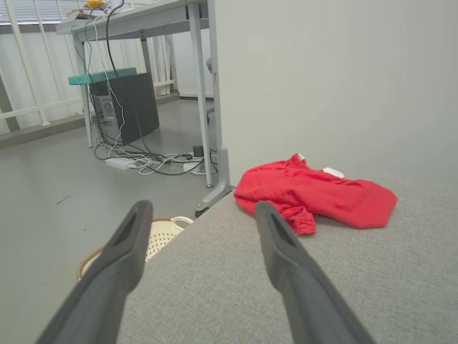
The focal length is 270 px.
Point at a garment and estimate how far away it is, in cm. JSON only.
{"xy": [317, 193], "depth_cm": 35.2}
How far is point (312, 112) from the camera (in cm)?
79.1
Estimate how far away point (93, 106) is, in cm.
190.7
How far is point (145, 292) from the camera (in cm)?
28.6
